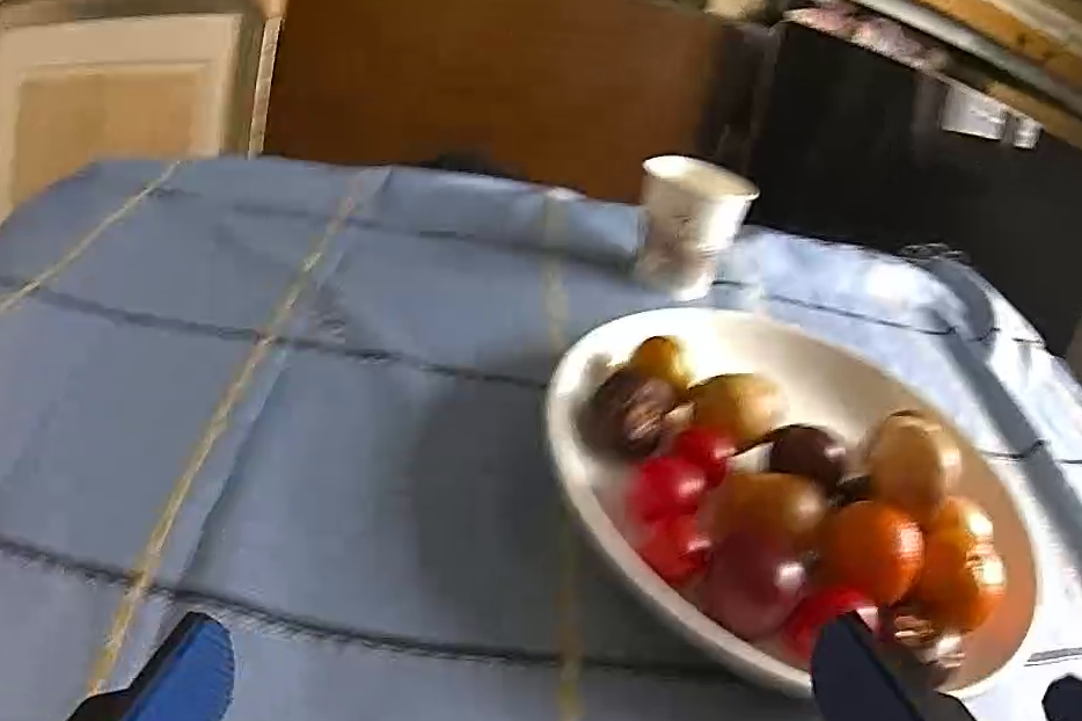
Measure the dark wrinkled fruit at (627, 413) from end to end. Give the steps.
Real span ≈ 3.8 cm
Edges: (612, 452), (643, 374)
Apparent span = √((643 − 612)² + (452 − 374)²) = 84 px
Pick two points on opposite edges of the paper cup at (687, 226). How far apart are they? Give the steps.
Real span ≈ 6.6 cm
Edges: (642, 204), (728, 247)
Apparent span = √((728 − 642)² + (247 − 204)²) = 96 px
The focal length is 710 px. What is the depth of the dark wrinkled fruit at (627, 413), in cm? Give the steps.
Depth = focal length × real span / apparent span = 710 × 3.8 / 84 = 32.1 cm
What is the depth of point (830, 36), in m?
1.033
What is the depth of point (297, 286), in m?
0.406
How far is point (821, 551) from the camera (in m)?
0.265
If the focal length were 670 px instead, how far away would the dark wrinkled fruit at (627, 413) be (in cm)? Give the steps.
Depth = focal length × real span / apparent span = 670 × 3.8 / 84 = 30.3 cm
